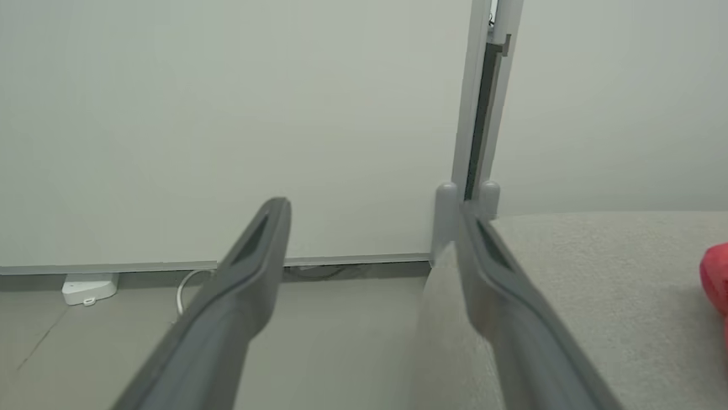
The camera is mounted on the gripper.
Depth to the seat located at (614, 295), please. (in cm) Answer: About 33.3 centimeters.
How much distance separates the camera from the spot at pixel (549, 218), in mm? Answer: About 468 millimeters.
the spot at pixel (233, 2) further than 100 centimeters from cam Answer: No.
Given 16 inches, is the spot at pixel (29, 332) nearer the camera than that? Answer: No.
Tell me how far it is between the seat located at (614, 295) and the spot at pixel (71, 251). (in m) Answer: About 0.884 meters.
